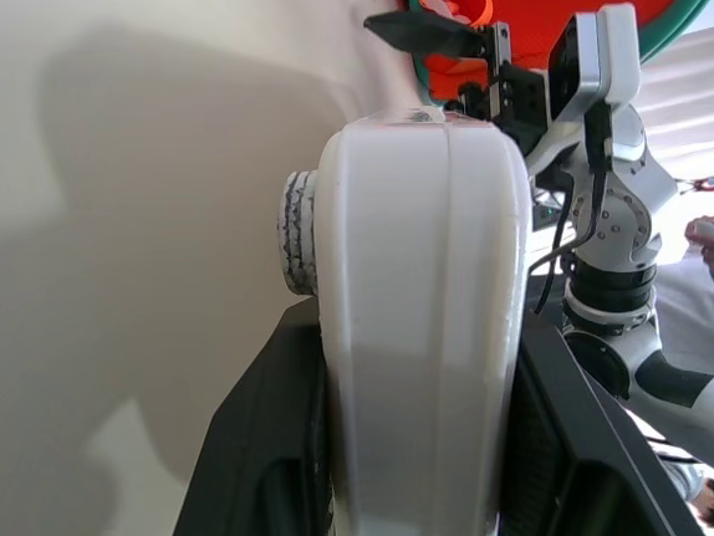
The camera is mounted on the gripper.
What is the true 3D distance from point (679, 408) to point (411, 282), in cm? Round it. 37 cm
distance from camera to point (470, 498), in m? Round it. 0.07 m
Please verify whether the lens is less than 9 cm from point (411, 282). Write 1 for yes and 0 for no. 1
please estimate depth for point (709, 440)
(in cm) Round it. 33 cm
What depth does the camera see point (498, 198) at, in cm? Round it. 6 cm
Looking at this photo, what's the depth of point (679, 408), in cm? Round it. 34 cm
